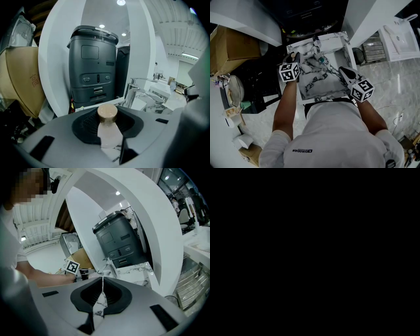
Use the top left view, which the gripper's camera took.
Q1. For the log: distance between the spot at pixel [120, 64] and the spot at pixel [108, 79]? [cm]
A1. Around 39.8 centimetres.

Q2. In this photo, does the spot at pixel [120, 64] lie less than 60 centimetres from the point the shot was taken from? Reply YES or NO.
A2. NO.

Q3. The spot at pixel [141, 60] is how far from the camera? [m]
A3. The depth is 0.395 metres.

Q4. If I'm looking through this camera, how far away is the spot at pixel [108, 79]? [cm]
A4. It's roughly 57.3 centimetres from the lens.

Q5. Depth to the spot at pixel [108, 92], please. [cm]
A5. Around 62.6 centimetres.

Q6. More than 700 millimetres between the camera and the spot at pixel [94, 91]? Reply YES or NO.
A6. NO.

